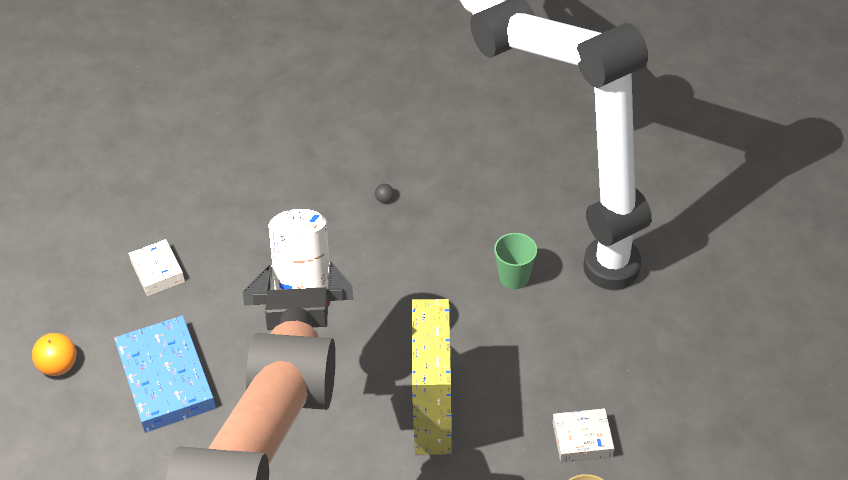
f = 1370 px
Please compute the straight-line distance between the cup at <515, 259> and the box at <583, 435>. Tell me briefly.
=> It comes to 38cm.
Please compute the straight-line distance between the jar at <299, 250> and pixel <593, 209>. Tell me briefly.
=> It comes to 56cm.
Please compute the straight-line distance between pixel <602, 24> and pixel <147, 313>. Tell me briefly.
=> It comes to 113cm.
Please compute the straight-line distance between pixel <786, 309> and pixel <47, 359>. Tell me briefly.
=> It comes to 126cm.
